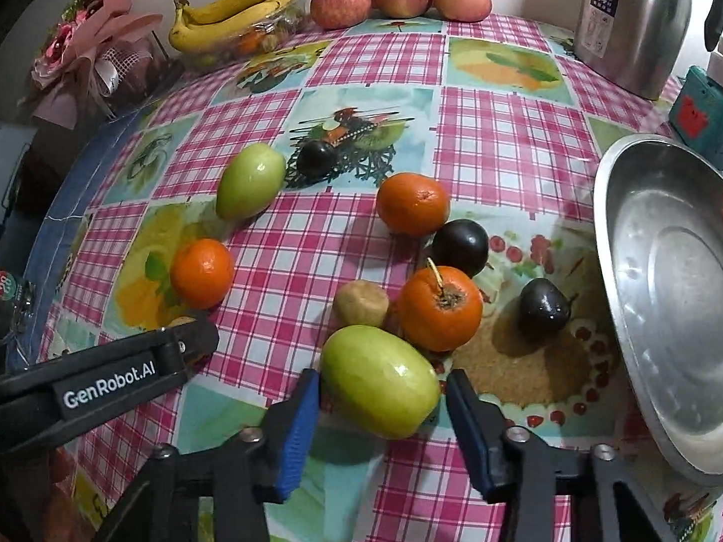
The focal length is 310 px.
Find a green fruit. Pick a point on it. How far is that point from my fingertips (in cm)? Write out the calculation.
Where the fingertips would meet: pixel (383, 382), depth ~ 12.9 cm
Green fruit: pixel (377, 379), depth ~ 10.6 cm
Ahead = object depth - fingertip depth = 10.6 - 12.9 = -2.3 cm
Right of the fingertips ~ -0.2 cm
Down from the fingertips ~ -0.8 cm
Straight-line distance = sqrt(ahead**2 + right**2 + down**2) = sqrt((-2.3)**2 + (-0.2)**2 + (-0.8)**2) = 2.4 cm
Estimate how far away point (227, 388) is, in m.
0.15
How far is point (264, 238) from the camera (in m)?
0.18
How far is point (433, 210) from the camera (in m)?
0.14
